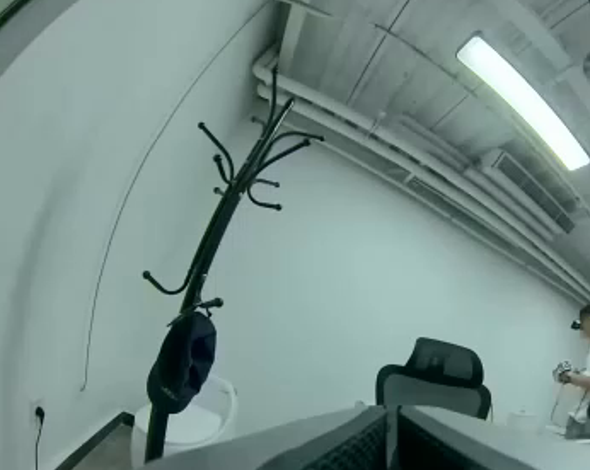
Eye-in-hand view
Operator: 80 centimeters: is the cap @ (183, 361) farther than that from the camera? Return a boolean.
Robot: False
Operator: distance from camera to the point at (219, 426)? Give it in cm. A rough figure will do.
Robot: 119 centimeters
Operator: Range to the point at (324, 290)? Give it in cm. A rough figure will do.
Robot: 194 centimeters
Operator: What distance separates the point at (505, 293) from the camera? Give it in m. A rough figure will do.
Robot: 2.13 meters
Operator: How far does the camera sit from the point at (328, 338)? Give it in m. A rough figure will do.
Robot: 1.84 meters
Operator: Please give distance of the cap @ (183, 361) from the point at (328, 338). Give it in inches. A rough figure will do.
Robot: 56 inches
